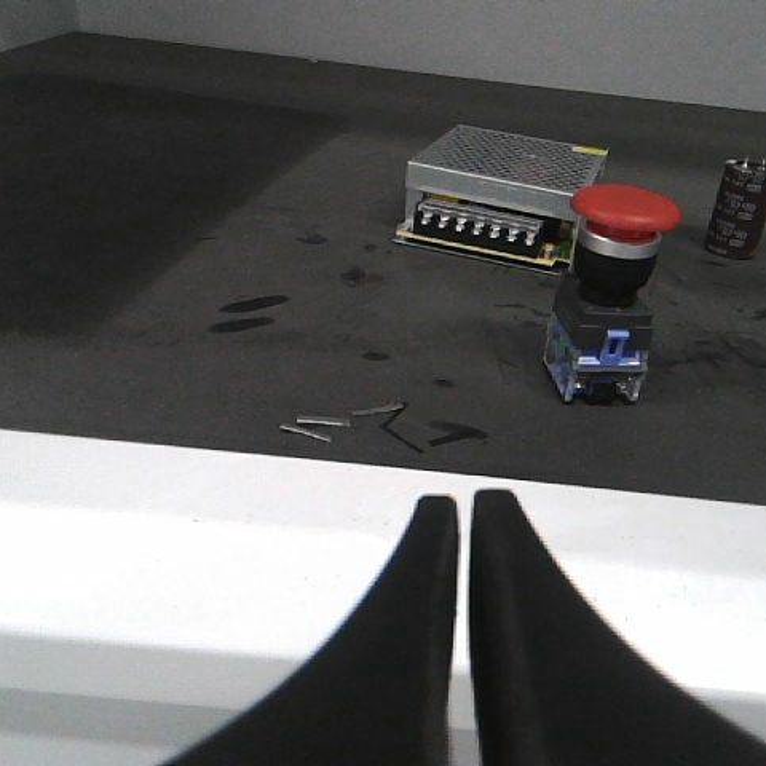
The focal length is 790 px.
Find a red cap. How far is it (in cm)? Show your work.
Pixel: (619, 211)
Opposite edges: (572, 206), (680, 220)
Apparent size = √((680 − 572)² + (220 − 206)²) = 109 px
Actual size ≈ 3.7 cm
Distance from the camera = focal length × actual size ÷ apparent size = 790 × 3.7 ÷ 109 = 26.8 cm
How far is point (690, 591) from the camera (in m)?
0.192
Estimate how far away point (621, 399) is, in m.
0.309
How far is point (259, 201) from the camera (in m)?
0.462
